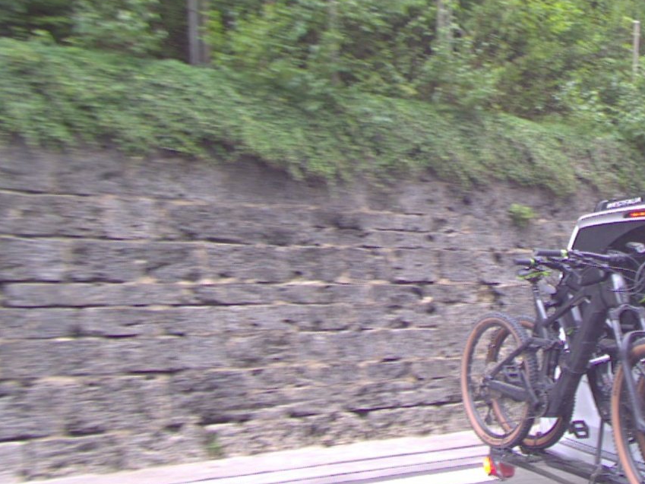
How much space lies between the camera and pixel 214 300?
5.93m

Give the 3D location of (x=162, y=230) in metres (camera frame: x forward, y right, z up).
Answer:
(5.91, -1.19, 0.08)

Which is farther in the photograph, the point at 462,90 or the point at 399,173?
the point at 462,90

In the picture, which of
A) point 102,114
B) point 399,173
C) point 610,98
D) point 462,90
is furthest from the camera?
point 610,98

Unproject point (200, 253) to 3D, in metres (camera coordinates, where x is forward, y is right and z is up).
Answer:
(5.95, -0.92, -0.09)

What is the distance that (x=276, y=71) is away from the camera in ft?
21.6

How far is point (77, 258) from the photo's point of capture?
5656 mm

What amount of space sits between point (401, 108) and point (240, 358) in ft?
8.88

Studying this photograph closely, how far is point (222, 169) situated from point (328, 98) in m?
1.17

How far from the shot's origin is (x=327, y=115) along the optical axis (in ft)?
21.9

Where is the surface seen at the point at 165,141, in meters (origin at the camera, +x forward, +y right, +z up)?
(6.09, -1.19, 0.75)

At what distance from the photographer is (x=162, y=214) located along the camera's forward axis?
596cm

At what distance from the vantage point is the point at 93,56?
6018mm

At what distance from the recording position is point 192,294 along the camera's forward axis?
19.1 feet

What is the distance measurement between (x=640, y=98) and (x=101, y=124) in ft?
19.9

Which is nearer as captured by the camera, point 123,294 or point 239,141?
point 123,294

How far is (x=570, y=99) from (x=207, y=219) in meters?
4.30

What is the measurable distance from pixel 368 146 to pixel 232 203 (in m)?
1.38

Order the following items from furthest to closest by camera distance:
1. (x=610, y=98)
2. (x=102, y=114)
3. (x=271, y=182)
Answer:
(x=610, y=98), (x=271, y=182), (x=102, y=114)

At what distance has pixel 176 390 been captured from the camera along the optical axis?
564 cm

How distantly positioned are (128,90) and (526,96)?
472 centimetres

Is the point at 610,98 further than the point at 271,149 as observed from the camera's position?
Yes

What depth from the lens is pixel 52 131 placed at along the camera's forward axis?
584 centimetres
